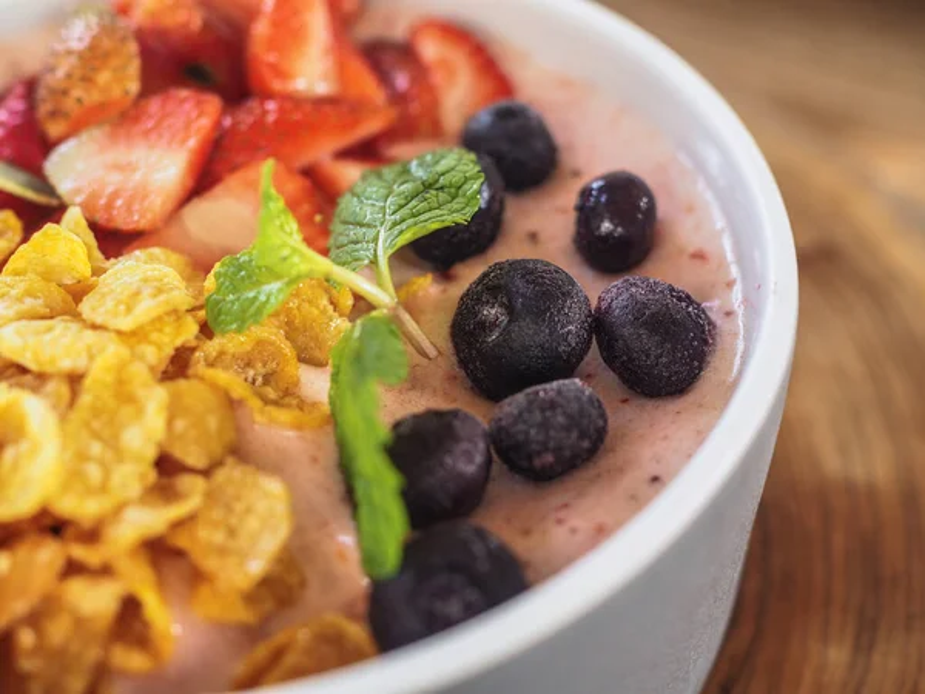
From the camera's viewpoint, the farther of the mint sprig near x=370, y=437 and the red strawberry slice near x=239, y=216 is the red strawberry slice.
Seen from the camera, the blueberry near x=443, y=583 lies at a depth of 0.15 m.
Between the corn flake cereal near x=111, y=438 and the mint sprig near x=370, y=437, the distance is 0.03 m.
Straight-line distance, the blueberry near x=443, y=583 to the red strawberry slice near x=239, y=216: 0.07 m.
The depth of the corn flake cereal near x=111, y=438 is 0.16 m.
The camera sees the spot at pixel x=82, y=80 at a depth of 0.21 m.
